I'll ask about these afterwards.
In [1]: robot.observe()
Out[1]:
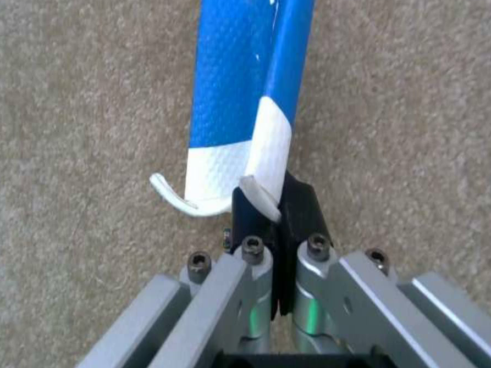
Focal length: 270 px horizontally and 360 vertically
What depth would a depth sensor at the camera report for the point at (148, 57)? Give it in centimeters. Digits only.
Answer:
19.2
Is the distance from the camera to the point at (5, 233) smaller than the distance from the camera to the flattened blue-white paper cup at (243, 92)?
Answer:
Nope
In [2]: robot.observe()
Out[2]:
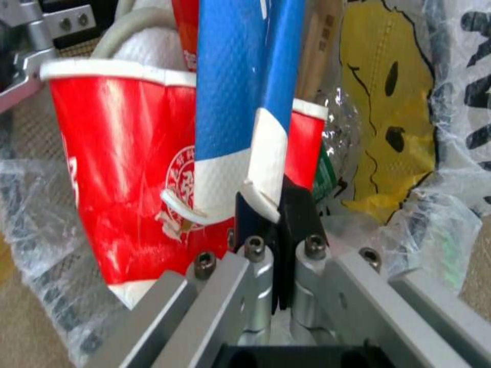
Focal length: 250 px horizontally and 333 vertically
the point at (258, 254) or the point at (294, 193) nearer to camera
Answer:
point at (258, 254)
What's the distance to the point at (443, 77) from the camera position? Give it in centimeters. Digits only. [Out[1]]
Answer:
14.9
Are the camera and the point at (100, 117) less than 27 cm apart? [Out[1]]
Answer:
Yep
